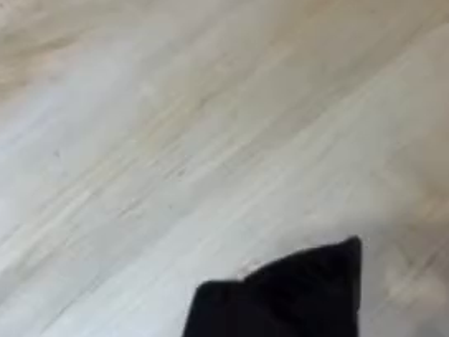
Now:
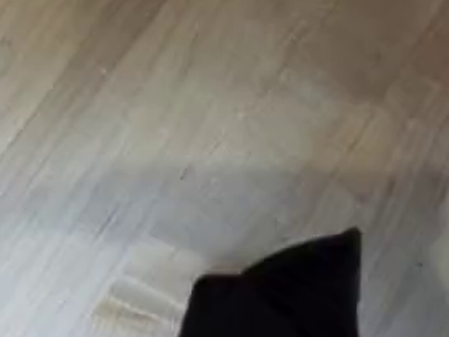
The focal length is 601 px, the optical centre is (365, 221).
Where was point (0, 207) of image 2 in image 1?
[203, 201]
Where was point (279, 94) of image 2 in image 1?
[383, 177]
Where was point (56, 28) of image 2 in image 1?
[265, 105]
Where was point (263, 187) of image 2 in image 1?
[354, 233]
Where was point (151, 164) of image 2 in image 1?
[291, 200]
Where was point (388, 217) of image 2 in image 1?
[429, 278]
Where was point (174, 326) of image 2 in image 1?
hidden
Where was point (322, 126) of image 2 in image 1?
[404, 205]
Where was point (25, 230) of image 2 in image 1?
[211, 219]
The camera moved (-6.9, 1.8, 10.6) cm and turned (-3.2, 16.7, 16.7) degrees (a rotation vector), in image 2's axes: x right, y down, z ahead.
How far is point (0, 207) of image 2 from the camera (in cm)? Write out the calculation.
Match in image 1: (203, 201)
Lens distortion: small
Corrected for the turn = (203, 201) rotated by (3.2, -16.7, -16.7) degrees = (-9, 244)
Parallax in y = 244 - 207 = 37 px
Pixels from centre = 244 - 221 = 23 px
Depth = (focal length * move down - pixels from centre * move ahead) / parallax = (601 * 1.8 - 23 * 10.6) / 37 = (1081.8 - 243.8) / 37 = 838 / 37 = 22.6 cm
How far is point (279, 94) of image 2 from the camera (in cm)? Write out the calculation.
Match in image 1: (383, 177)
Lens distortion: small
Corrected for the turn = (383, 177) rotated by (3.2, -16.7, -16.7) degrees = (187, 164)
Parallax in x = 187 - 279 = -92 px
Pixels from centre = 187 - 365 = -178 px
Depth = (focal length * move right - pixels from centre * move ahead) / parallax = (601 * (-6.9) - (-178) * 10.6) / (-92) = (-4146.9 - (-1886.8)) / (-92) = -2260.1 / (-92) = 24.6 cm
